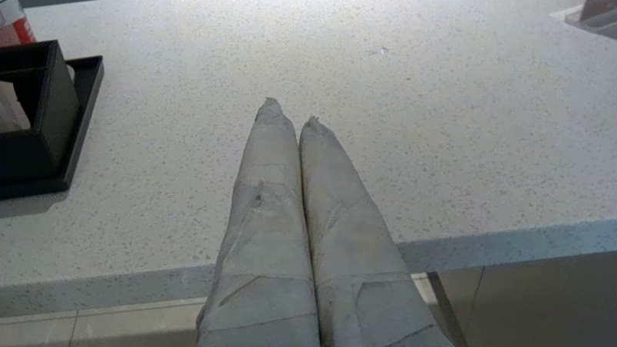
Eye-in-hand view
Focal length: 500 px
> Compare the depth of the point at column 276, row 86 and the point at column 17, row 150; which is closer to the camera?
the point at column 17, row 150
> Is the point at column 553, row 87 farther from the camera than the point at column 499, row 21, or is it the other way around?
the point at column 499, row 21
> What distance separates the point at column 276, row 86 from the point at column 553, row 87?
~269 mm
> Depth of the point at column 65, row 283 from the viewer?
~340 mm
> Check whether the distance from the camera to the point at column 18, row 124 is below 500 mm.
yes
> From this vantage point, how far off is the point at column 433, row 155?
~422 mm
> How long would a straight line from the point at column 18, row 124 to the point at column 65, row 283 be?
~160 mm
